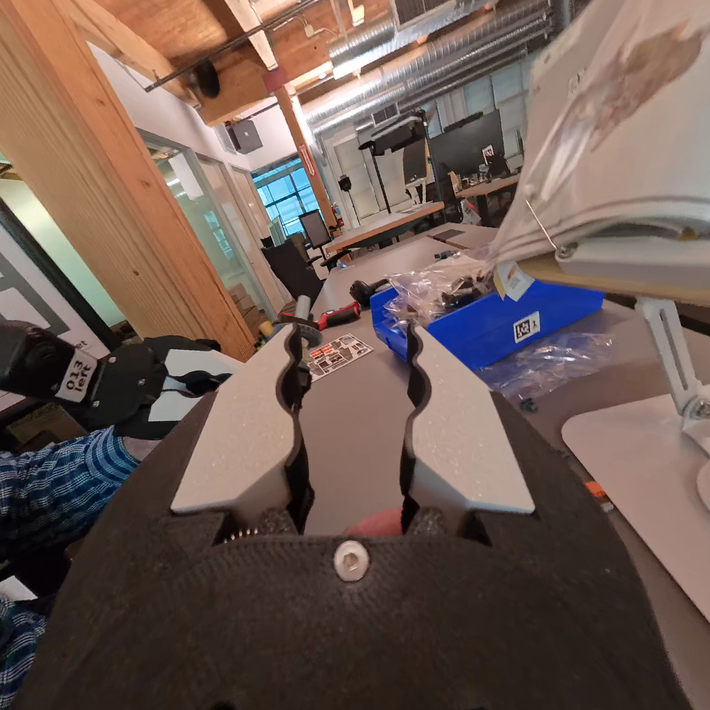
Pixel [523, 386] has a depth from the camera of 13.3 in.
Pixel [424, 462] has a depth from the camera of 2.8 in.
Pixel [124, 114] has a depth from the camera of 24.8 in.
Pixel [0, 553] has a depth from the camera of 13.0 in.
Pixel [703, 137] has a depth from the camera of 4.7 in.
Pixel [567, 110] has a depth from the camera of 9.4 in.
